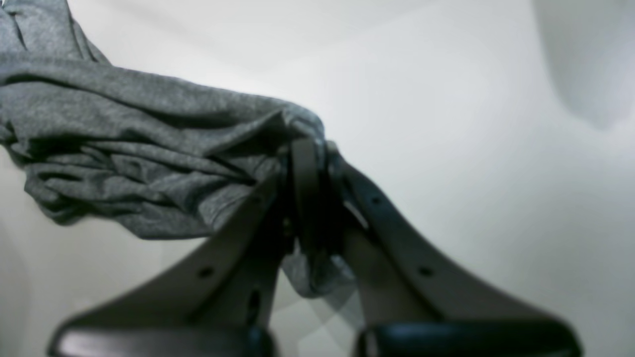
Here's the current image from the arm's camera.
Q: How far off is the surface at [87, 144] from the surface at [443, 85]? Measure in centimetres. Tell me briefly.
A: I'd say 26.5 cm.
Q: Estimate how far from the lens the surface at [163, 49] is. Measure in centimetres. Tell me briefly.
A: It's about 25.7 cm away.
Q: please estimate depth for the surface at [482, 142]
Measure in centimetres. Tell me briefly.
A: About 19.5 cm.
Q: Camera-to-surface at [456, 91] range? Measure in centimetres. Tell me briefly.
A: I'd estimate 20.7 cm.
Q: How far from the camera would you say the surface at [169, 55] is? Measure in centimetres. Tell me briefly.
A: That's 25.4 cm.
Q: Taking depth into account, what's the distance between the surface at [456, 91] and the surface at [482, 142]? Measure in centimetres. Tell me briefly.
A: ~4.4 cm
